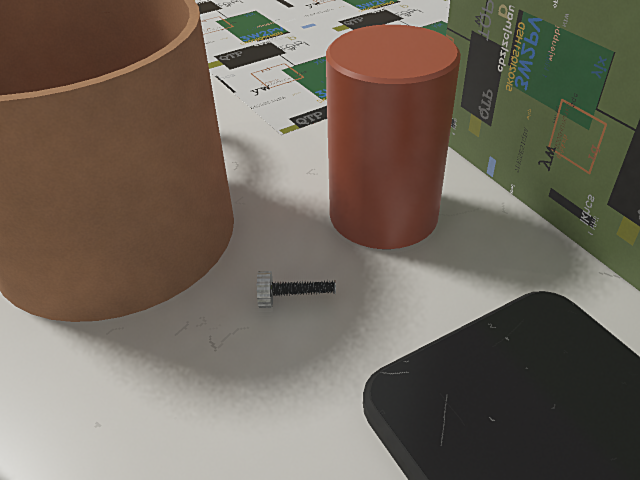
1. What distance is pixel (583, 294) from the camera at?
7.5 inches.
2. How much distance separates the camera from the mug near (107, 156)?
6.1 inches.
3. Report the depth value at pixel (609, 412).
5.9 inches.
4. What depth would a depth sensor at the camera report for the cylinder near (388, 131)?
6.9 inches.
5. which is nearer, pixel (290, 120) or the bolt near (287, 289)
The bolt near (287, 289).
